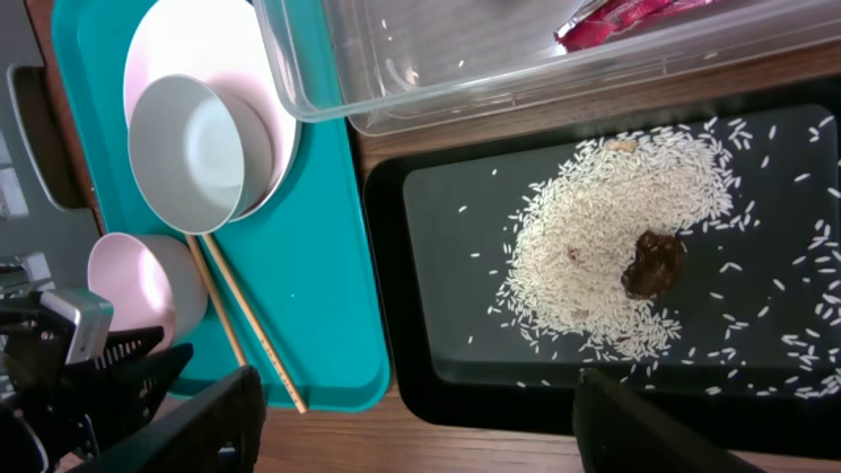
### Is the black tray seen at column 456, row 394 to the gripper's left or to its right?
Hmm, right.

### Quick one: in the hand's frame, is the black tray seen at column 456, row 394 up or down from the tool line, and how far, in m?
Shift 0.174 m down.

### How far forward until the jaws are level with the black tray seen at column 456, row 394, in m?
About 0.173 m.

